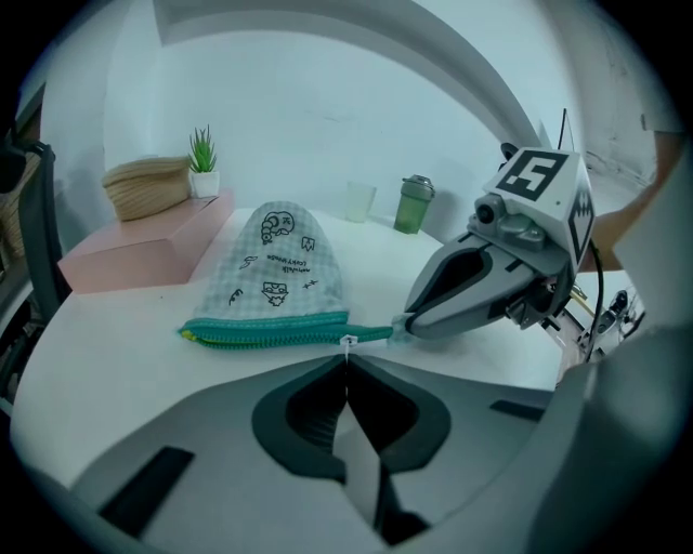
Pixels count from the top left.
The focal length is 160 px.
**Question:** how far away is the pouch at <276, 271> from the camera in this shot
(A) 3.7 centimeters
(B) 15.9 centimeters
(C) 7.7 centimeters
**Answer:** B

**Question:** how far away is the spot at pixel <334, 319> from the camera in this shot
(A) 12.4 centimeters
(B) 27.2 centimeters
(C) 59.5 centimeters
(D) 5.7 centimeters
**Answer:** A

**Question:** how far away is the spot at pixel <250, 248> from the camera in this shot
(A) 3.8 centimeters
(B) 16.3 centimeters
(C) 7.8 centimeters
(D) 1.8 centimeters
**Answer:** B

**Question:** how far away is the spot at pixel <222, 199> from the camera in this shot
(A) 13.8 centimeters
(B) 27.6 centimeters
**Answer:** B

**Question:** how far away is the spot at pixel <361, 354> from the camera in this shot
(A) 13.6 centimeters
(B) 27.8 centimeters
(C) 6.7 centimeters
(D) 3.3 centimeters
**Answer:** A

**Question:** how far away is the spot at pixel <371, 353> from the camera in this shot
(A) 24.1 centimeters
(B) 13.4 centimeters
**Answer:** B

